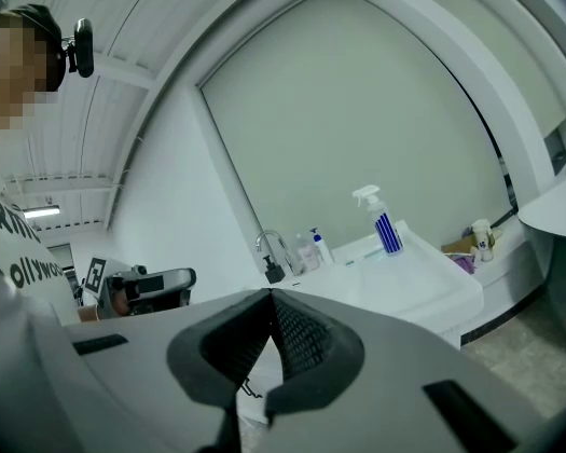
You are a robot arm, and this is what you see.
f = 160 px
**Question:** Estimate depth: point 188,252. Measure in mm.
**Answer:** 1224 mm or so.

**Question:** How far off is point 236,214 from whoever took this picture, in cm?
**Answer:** Point 236,214 sits about 97.6 cm away.

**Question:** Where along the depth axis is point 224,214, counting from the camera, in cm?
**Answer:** Around 98.1 cm.

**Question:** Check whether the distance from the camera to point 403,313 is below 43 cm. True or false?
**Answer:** true

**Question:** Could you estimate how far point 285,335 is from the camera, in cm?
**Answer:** I'd estimate 9.3 cm.

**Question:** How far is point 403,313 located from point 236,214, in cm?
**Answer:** The distance is about 91.9 cm.

